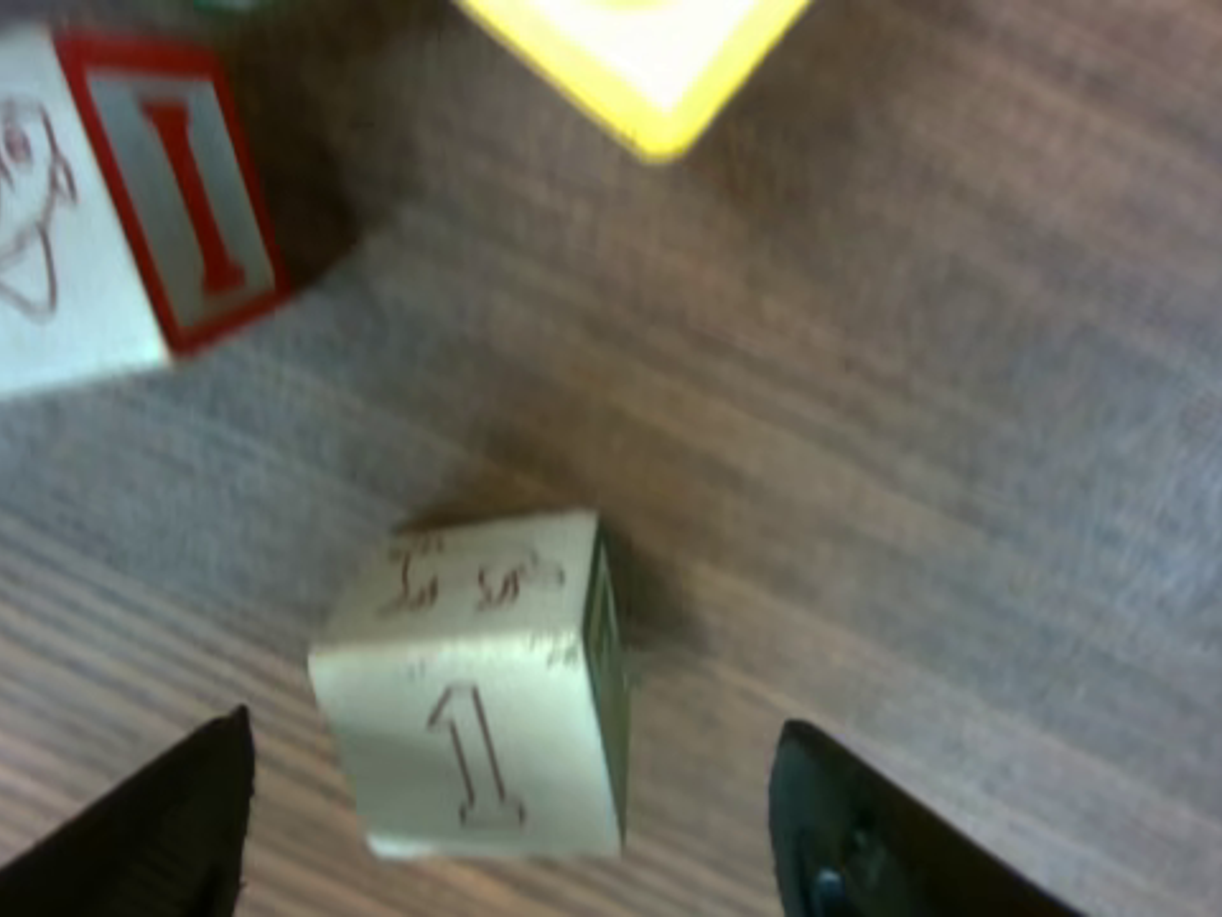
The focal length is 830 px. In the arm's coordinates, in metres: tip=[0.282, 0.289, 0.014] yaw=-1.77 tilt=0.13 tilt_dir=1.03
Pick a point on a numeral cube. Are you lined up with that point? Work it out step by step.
Numeral cube: at (472, 689)
Spot straight below the gripper: (509, 759)
Gap right in the image ≈ -0.003 m
Gap up in the image ≈ 0.015 m
Image right, in the arm's axes = (cos(yaw), sin(yaw)) = (cos(-1.77), sin(-1.77)) = (-0.198, -0.980)
Image up, in the arm's axes = (-sin(yaw), cos(yaw)) = (0.980, -0.198)
Move = gap right × image right + gap up × image up = -0.003 × (-0.198, -0.980) + 0.015 × (0.980, -0.198) = (0.015, 0.000) m
Goal = tip + move = (0.282, 0.289) + (0.015, 0.000) = (0.297, 0.289) m
Length of the move = √(0.015² + 0.000²) = 0.015 m
Lined up (within 0.02 m)? 0.015 < 0.02, so yes
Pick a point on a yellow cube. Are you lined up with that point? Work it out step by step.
Yellow cube: at (635, 54)
Spot straight below the gripper: (509, 759)
Gap right in the image ≈ 0.010 m
Gap up in the image ≈ 0.072 m
Image right, in the arm's axes = (cos(yaw), sin(yaw)) = (cos(-1.77), sin(-1.77)) = (-0.198, -0.980)
Image up, in the arm's axes = (-sin(yaw), cos(yaw)) = (0.980, -0.198)
Move = gap right × image right + gap up × image up = 0.010 × (-0.198, -0.980) + 0.072 × (0.980, -0.198) = (0.069, -0.024) m
Goal = tip + move = (0.282, 0.289) + (0.069, -0.024) = (0.351, 0.265) m
Length of the move = √(0.069² + (-0.024)²) = 0.073 m
Lined up (within 0.02 m)? 0.073 ≥ 0.02, so no
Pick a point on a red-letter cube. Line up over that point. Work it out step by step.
Red-letter cube: at (24, 205)
Spot straight below the gripper: (509, 759)
Gap right in the image ≈ -0.042 m
Gap up in the image ≈ 0.062 m
Image right, in the arm's axes = (cos(yaw), sin(yaw)) = (cos(-1.77), sin(-1.77)) = (-0.198, -0.980)
Image up, in the arm's axes = (-sin(yaw), cos(yaw)) = (0.980, -0.198)
Move = gap right × image right + gap up × image up = -0.042 × (-0.198, -0.980) + 0.062 × (0.980, -0.198) = (0.069, 0.029) m
Goal = tip + move = (0.282, 0.289) + (0.069, 0.029) = (0.351, 0.318) m
Length of the move = √(0.069² + 0.029²) = 0.075 m
Lined up to begin with (within 0.02 m)? 0.075 ≥ 0.02, so no
